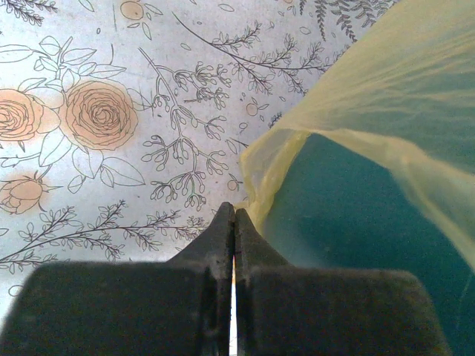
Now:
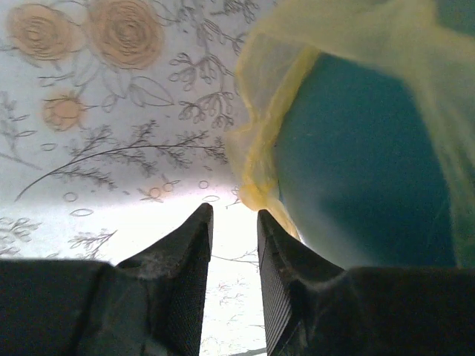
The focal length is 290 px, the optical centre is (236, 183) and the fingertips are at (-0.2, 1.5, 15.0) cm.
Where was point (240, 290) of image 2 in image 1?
out of view
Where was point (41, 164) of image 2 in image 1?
out of view
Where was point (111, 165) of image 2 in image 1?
[72, 250]
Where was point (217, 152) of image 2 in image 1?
[190, 232]
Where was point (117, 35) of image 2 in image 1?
[91, 118]
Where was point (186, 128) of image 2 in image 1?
[158, 208]
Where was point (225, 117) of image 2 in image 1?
[198, 196]
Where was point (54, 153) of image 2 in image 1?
[5, 239]
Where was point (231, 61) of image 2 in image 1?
[203, 143]
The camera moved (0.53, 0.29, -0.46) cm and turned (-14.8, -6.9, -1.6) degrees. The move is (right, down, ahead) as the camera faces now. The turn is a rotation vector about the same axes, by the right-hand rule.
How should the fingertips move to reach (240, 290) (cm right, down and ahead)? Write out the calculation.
Match in image 1: out of view, so can't triangulate
Depth by eye ≈ 22.3 cm
Right of the camera = (x − centre x) × depth / focal length = (240 − 236) × 22.3 / 290 = 0.3 cm
Down from the camera = (y − centre y) × depth / focal length = (290 − 183) × 22.3 / 290 = 8.2 cm
From the fingertips = (right, down, depth) − fingertips = (0.3, 8.2, 22.3) − (-0.2, 1.5, 15.0) = (0.5, 6.7, 7.3) cm
Would closing now pinch that exact spot? no
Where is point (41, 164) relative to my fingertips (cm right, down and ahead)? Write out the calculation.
Match in image 1: out of view, so can't triangulate
Depth by eye ≈ 15.8 cm
Right of the camera ≈ -10.8 cm
Down from the camera ≈ -1.1 cm
From the fingertips = (right, down, depth) − fingertips = (-10.8, -1.1, 15.8) − (-0.2, 1.5, 15.0) = (-10.6, -2.6, 0.8) cm
Would closing now pinch that exact spot? no
